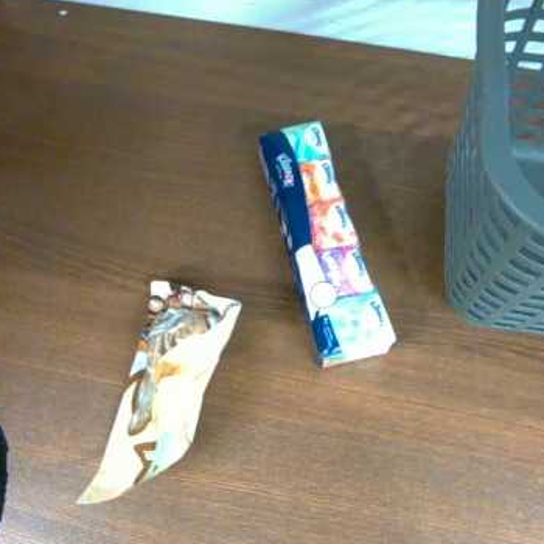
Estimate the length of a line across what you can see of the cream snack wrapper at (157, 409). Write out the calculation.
Actual size ≈ 18.2 cm
Endpoints: (131, 487), (197, 292)
Size in pixels = sqrt((197 - 131)^2 + (487 - 292)^2) = 206 px
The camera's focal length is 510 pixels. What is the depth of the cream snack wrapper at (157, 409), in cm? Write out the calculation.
Depth = focal length * actual size / size in pixels = 510 * 18.2 / 206 = 45.1 cm
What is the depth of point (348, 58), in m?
0.695
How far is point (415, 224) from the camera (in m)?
0.587
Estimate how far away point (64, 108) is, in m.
0.655
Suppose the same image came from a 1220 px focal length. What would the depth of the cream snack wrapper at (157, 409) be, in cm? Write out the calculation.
Depth = focal length * actual size / size in pixels = 1220 * 18.2 / 206 = 107.8 cm
